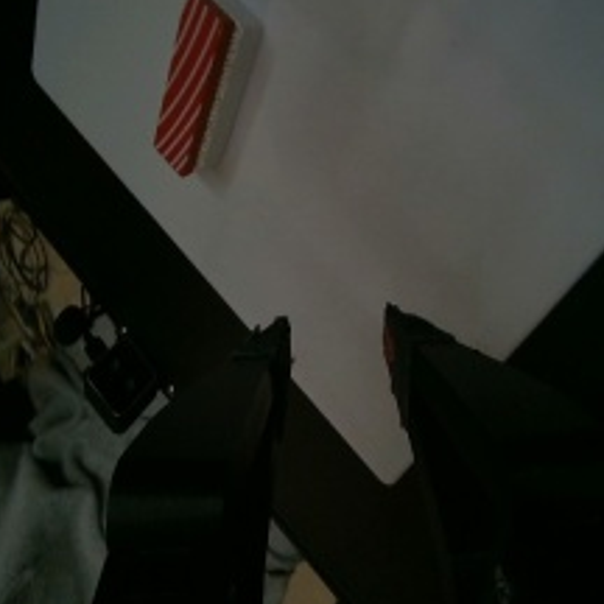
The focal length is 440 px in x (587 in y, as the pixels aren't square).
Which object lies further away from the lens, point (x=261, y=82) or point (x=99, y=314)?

Point (x=99, y=314).

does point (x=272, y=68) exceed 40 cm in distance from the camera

No.

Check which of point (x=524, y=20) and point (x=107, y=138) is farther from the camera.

Point (x=107, y=138).

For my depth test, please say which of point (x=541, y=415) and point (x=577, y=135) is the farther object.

Point (x=577, y=135).

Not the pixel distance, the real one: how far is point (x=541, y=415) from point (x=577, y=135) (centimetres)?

14.6 cm.

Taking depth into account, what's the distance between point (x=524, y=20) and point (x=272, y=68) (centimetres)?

13.0 cm.

